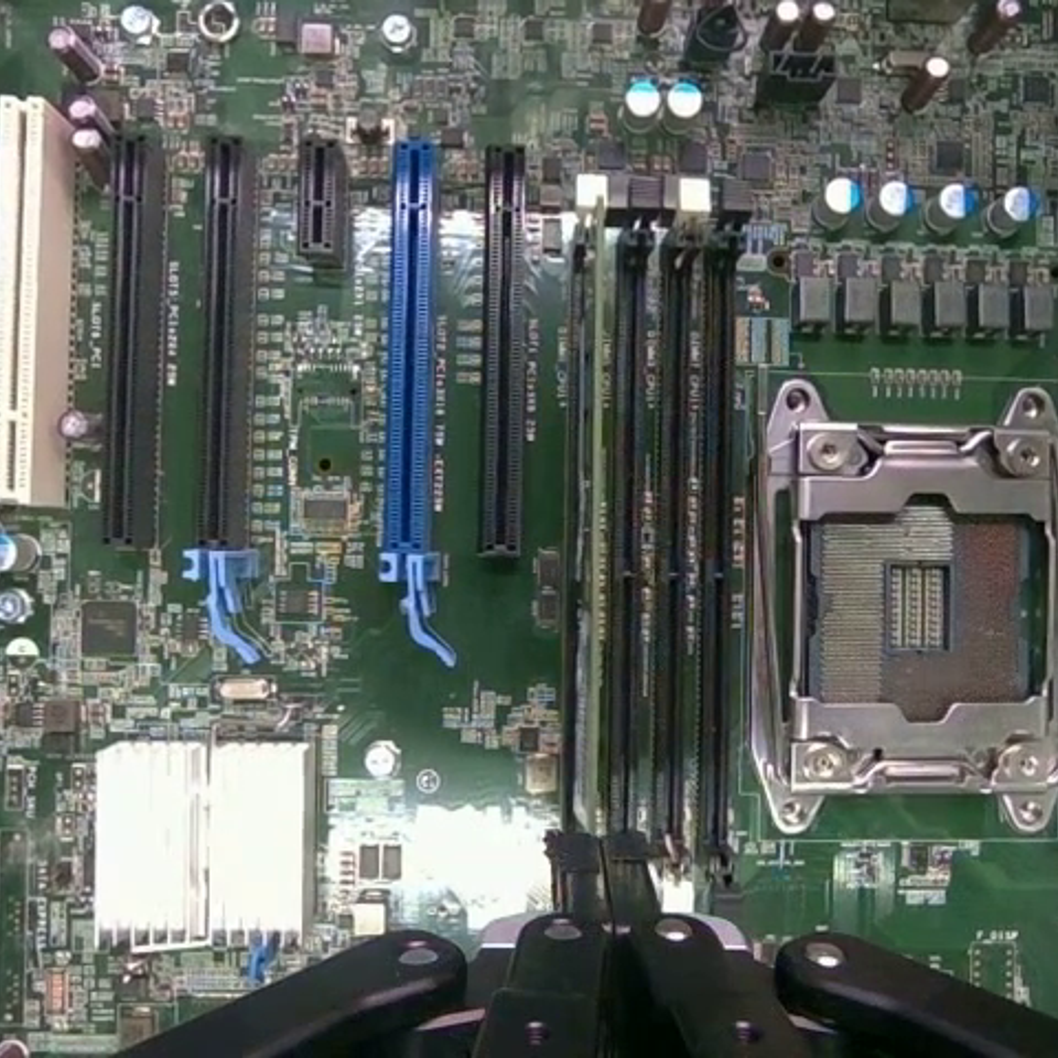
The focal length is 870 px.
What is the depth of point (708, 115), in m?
0.203
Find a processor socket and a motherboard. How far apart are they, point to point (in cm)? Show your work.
Processor socket: at (924, 660), depth: about 20.0 cm
Motherboard: at (695, 428), depth: about 20.0 cm
Gap across the image: about 7.5 cm
Depth gap = 20.0 - 20.0 = 0.0 cm
Distance = sqrt(gap across the image^2 + depth gap^2) = sqrt(7.5^2 + 0.0^2) = 7.5 cm
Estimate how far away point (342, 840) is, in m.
0.196
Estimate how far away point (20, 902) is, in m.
0.193
